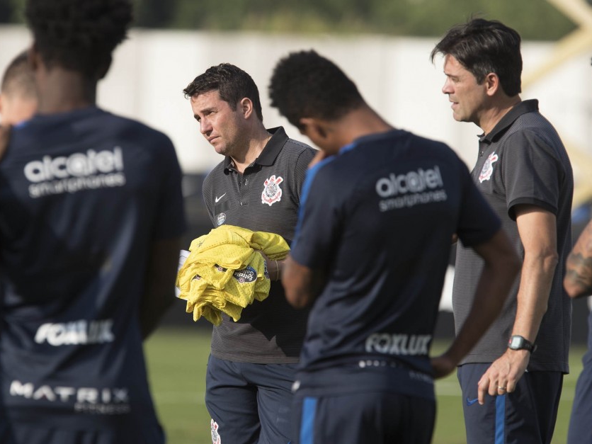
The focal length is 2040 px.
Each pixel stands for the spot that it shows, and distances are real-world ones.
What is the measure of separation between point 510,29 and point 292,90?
297 cm

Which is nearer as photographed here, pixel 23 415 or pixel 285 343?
pixel 23 415

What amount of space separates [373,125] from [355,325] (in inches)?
29.8

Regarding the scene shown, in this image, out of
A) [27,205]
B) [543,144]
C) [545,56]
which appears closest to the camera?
[27,205]

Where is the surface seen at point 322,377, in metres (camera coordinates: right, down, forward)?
(0.09, 0.55, 7.14)

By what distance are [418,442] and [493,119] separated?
9.72 ft

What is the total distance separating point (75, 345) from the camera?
6.53 m

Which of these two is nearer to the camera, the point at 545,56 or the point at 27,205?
the point at 27,205

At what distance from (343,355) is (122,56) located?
153ft

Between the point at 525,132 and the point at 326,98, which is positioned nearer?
the point at 326,98

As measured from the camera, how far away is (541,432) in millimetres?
9419

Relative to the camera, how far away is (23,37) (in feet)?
175

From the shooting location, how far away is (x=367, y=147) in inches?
280

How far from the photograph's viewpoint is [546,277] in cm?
903

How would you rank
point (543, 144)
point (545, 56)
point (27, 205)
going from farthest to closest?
point (545, 56) → point (543, 144) → point (27, 205)

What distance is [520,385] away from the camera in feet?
30.5

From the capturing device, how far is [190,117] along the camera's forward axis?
51257 millimetres

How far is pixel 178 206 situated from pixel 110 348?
2.08 feet

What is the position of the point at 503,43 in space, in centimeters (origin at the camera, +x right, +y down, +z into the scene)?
(99, -85, 975)

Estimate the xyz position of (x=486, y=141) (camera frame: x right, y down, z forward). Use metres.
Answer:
(0.93, -0.39, 9.90)

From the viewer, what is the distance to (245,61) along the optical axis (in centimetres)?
5213

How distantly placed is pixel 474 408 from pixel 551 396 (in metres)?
0.41

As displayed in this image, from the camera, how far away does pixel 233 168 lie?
37.9 ft
